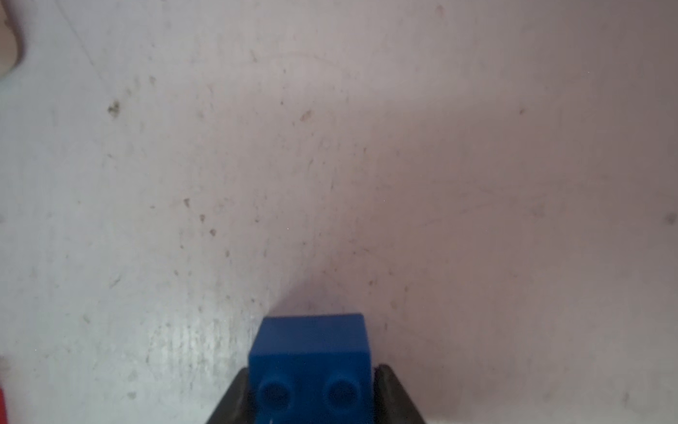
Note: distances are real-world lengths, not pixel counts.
Query: Measure how far the spot at pixel (374, 27) and the spot at pixel (270, 136) are from each other. Roughly is fine.
Result: approx 0.04 m
Query: Please tell me the depth of the spot at pixel (374, 27) as seen from the camera. Roughly is fine.
Result: About 0.09 m from the camera.
Query: Any idea how far the spot at pixel (210, 351) is from the spot at pixel (56, 196)? Roughly is fine.
Result: It's about 0.07 m.
Query: If I'm looking through this camera, how far away is the spot at pixel (343, 307)? Roughly is fine.
Result: The camera is 0.10 m from the spot at pixel (343, 307).
Query: What's the camera depth reading for the spot at pixel (56, 196)? Roughly is fine.
Result: Depth: 0.09 m.
Query: How far is the spot at pixel (210, 8) from me, looking through this camera? Roughly is fine.
Result: Maybe 0.09 m.
Query: Taking depth into account, what's the distance between the spot at pixel (343, 307) and the spot at pixel (53, 382)? Roughly is fine.
Result: About 0.10 m apart.
